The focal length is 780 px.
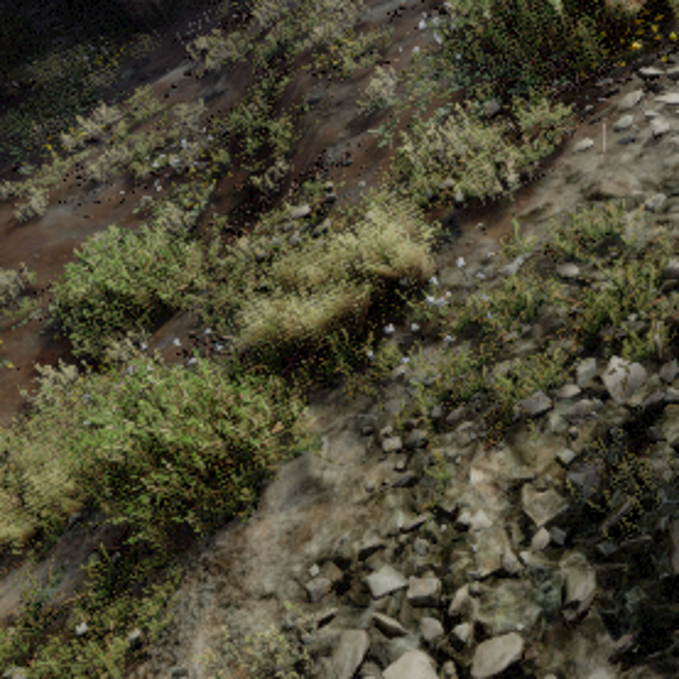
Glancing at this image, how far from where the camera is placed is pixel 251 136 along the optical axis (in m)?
7.72

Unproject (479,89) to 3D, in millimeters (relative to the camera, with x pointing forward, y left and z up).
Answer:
(5179, -962, 1678)

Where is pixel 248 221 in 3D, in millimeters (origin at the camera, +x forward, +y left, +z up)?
(7045, 718, 1015)

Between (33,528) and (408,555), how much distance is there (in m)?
2.15

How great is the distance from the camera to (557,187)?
4.12m

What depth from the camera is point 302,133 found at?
22.4 feet

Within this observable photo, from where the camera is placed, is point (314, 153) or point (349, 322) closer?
point (349, 322)

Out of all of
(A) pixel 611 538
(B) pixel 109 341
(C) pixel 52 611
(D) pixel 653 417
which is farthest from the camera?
(B) pixel 109 341

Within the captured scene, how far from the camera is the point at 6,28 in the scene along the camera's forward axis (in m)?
12.6

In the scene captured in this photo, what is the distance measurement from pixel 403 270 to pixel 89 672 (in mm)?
2238

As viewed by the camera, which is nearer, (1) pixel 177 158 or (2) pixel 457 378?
(2) pixel 457 378

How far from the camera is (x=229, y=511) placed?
3.57 meters

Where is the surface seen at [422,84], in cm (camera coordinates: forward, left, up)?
(574, -64, 187)

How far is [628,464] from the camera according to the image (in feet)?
8.78

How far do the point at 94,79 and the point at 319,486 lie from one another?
8.81 meters

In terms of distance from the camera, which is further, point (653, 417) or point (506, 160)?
point (506, 160)

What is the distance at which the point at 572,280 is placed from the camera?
3.53m

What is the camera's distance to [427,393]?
3.31 metres

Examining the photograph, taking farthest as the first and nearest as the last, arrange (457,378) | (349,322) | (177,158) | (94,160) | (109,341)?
(94,160) → (177,158) → (109,341) → (349,322) → (457,378)

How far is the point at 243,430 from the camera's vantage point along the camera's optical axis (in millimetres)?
3660

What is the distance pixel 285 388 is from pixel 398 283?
31.0 inches

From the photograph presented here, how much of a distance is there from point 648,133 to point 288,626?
10.2 ft

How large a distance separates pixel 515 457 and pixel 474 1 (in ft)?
14.3
